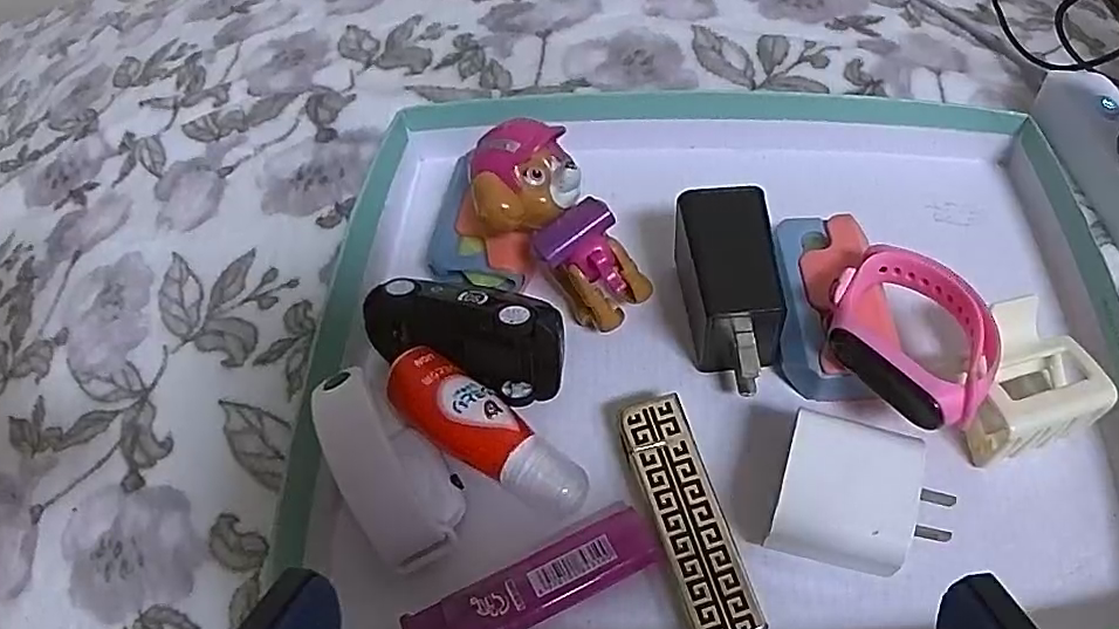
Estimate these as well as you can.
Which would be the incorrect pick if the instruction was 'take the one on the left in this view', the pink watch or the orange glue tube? the pink watch
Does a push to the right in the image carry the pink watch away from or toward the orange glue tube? away from
